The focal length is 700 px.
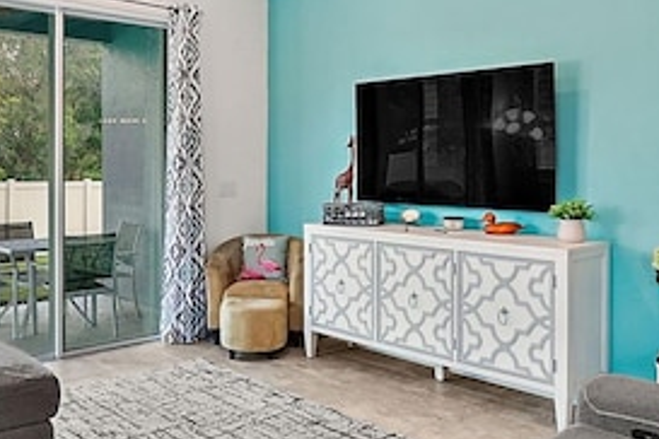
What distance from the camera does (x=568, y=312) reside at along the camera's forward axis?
350 centimetres

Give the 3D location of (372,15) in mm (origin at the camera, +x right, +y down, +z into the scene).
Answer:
(291, -1446, 4846)

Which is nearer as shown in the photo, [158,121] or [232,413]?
[232,413]

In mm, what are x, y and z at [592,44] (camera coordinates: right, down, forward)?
(1397, -952, 3813)

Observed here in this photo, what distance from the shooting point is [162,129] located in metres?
5.15

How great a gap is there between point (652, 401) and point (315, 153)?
349 cm

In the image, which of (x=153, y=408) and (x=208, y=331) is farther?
(x=208, y=331)

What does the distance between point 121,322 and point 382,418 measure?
2284mm

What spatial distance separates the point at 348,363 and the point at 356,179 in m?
1.24

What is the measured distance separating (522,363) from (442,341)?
478 millimetres

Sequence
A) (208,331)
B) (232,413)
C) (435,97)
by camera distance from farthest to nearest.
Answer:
(208,331)
(435,97)
(232,413)

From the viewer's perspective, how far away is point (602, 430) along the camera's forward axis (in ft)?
7.17

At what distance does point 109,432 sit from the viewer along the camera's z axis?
3325 millimetres

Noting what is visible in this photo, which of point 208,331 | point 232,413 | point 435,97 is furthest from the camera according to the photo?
point 208,331

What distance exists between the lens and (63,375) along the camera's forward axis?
4.28m

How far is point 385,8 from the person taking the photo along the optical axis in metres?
4.76

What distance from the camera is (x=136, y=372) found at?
4326 millimetres

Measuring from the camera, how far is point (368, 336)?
173 inches

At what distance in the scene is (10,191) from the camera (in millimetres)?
4373

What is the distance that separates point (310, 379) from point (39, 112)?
2464mm

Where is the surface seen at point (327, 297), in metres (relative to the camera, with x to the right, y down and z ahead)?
(-0.04, 0.50, 4.64)

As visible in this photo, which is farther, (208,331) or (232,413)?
(208,331)

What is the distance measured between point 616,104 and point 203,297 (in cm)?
306
